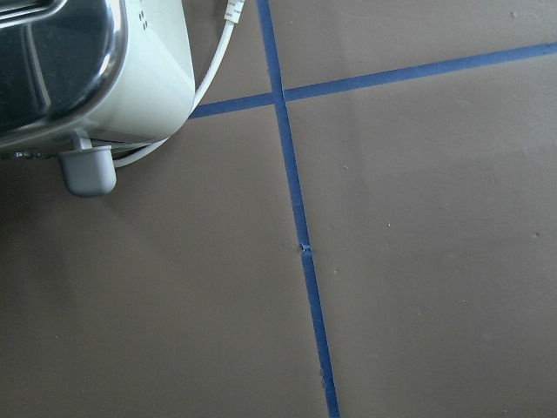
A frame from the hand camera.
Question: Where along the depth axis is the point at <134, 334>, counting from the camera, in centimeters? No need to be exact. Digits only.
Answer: 37

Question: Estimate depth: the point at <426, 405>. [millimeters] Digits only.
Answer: 380

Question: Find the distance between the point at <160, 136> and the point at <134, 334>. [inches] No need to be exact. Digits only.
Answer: 7

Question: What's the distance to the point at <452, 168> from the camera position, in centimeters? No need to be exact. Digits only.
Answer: 35

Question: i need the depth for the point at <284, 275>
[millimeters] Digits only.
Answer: 365

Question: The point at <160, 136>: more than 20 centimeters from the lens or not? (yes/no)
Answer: Yes

